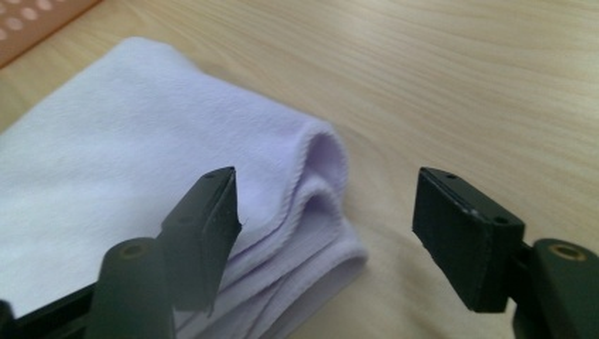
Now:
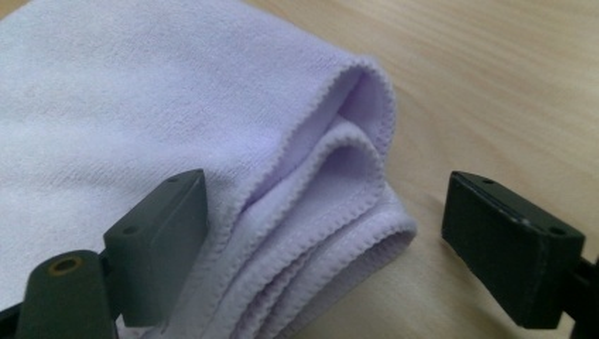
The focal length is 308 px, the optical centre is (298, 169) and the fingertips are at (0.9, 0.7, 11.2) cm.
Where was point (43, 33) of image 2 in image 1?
[68, 114]
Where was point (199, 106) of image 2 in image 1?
[193, 166]
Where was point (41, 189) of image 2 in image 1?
[70, 238]
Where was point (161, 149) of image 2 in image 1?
[165, 200]
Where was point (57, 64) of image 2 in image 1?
[80, 138]
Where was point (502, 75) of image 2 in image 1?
[440, 119]
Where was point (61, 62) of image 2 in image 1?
[83, 136]
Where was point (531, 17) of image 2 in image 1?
[463, 68]
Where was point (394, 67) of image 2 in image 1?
[354, 115]
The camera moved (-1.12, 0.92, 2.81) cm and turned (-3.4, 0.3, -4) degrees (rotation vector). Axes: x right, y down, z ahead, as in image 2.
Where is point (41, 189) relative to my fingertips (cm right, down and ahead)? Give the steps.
In image 1: (70, 238)
Lens distortion: small
Without the rotation = (70, 238) rotated by (3.4, -0.3, 4) degrees = (66, 203)
Shift in x = 66 − 41 = 25 px
Pixels from centre = 66 − 298 = -232 px
Depth = (focal length × move right − pixels from centre × move ahead) ÷ shift = (308 × (-1.12) − (-232) × 2.81) ÷ 25 = (-344.96 − (-651.92)) ÷ 25 = 306.96 ÷ 25 = 12.3 cm
Right of the camera = (x − centre x) × depth ÷ focal length = (41 − 298) × 12.3 ÷ 308 = -10.3 cm
Down from the camera = (y − centre y) × depth ÷ focal length = (189 − 169) × 12.3 ÷ 308 = 0.8 cm
Offset = (right, down, depth) − fingertips = (-10.3, 0.8, 12.3) − (0.9, 0.7, 11.2) = (-11.2, 0.1, 1.1) cm
Between the fingers? no
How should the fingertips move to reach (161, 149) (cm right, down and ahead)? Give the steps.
In image 1: (165, 200)
Lens distortion: small
Without the rotation = (165, 200) rotated by (3.4, -0.3, 4) degrees = (162, 172)
Shift in y = 172 − 149 = 23 px
Pixels from centre = 172 − 169 = 3 px
Depth = (focal length × move down − pixels from centre × move ahead) ÷ shift = (308 × 0.92 − 3 × 2.81) ÷ 23 = (283.36 − 8.43) ÷ 23 = 274.93 ÷ 23 = 12.0 cm
Right of the camera = (x − centre x) × depth ÷ focal length = (161 − 298) × 12.0 ÷ 308 = -5.3 cm
Down from the camera = (y − centre y) × depth ÷ focal length = (149 − 169) × 12.0 ÷ 308 = -0.8 cm
Offset = (right, down, depth) − fingertips = (-5.3, -0.8, 12.0) − (0.9, 0.7, 11.2) = (-6.2, -1.5, 0.8) cm
Between the fingers? no
